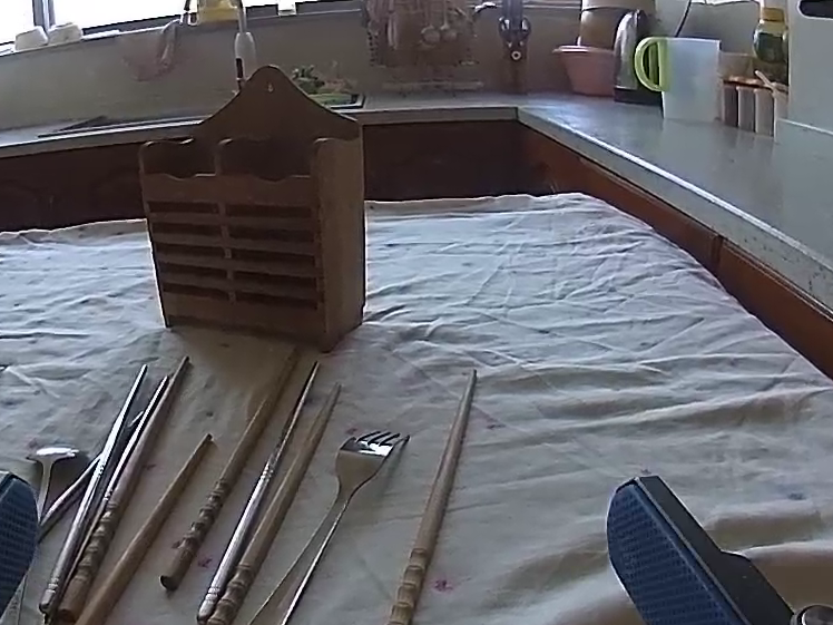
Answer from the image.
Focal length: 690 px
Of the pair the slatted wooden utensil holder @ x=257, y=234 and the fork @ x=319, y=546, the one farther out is the slatted wooden utensil holder.
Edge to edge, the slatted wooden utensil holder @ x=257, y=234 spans 157mm.
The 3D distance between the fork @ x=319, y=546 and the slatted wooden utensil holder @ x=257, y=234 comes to 232mm.
